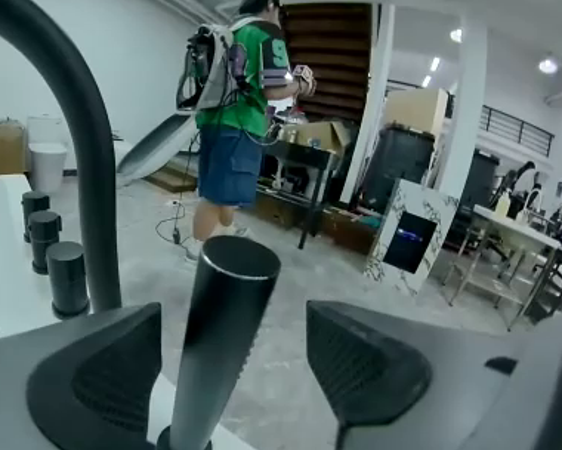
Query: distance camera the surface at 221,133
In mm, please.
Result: 940 mm
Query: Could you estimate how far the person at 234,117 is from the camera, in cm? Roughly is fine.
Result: 91 cm
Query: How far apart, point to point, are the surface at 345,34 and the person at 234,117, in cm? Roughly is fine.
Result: 281 cm
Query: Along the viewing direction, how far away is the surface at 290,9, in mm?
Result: 2211 mm
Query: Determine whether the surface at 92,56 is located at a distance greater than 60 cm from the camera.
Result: Yes
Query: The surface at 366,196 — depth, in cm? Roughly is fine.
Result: 236 cm
